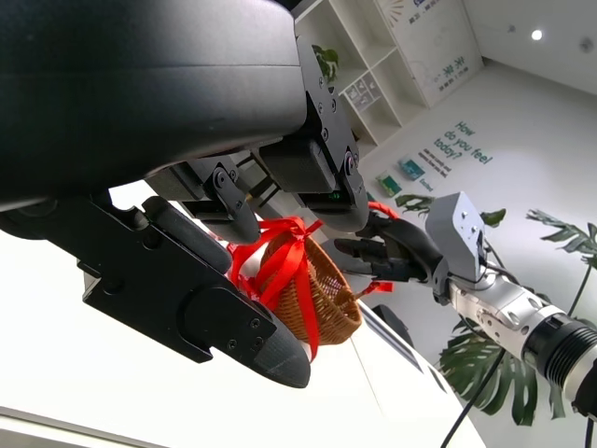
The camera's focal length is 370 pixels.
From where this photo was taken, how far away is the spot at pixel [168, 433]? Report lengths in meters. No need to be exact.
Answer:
Approx. 0.25 m
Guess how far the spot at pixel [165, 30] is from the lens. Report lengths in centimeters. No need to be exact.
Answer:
Approx. 6 cm
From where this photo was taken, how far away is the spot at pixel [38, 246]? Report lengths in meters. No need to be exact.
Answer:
Approx. 0.27 m
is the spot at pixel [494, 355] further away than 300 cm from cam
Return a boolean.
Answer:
False
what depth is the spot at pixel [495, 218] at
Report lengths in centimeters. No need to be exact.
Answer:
Approx. 205 cm
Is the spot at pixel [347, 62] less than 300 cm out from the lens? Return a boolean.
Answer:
False
